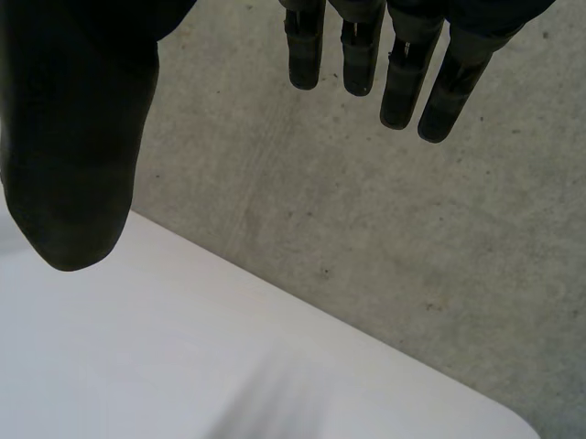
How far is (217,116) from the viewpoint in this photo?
738 millimetres

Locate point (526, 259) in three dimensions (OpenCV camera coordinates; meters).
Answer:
(0.405, 0.074, 0.613)

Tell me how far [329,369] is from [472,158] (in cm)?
42.5

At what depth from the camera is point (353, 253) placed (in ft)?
2.28

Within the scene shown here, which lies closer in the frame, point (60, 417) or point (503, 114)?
point (60, 417)

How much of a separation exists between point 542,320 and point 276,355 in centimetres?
46.7

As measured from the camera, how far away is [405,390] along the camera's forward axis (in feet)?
1.86

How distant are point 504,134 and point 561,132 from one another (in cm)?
8.2

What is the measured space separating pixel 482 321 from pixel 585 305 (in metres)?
0.16

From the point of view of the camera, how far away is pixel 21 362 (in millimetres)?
370

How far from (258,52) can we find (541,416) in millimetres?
848

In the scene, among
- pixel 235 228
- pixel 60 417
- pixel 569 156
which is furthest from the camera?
pixel 235 228

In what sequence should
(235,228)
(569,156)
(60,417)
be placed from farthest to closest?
(235,228) > (569,156) > (60,417)

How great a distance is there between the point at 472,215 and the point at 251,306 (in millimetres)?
419

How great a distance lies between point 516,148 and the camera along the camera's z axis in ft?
1.96

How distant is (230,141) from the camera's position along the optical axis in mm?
737

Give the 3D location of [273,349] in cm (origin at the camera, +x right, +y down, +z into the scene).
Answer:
(-2.4, 19.8, 53.3)

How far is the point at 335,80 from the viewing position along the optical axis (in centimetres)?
66.4

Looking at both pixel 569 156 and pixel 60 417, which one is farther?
pixel 569 156

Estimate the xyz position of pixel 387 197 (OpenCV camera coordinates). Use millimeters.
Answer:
(180, -36, 665)

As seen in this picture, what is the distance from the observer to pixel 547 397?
2.068 ft

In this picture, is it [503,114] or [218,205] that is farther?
[218,205]

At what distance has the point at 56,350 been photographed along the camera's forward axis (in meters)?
0.40
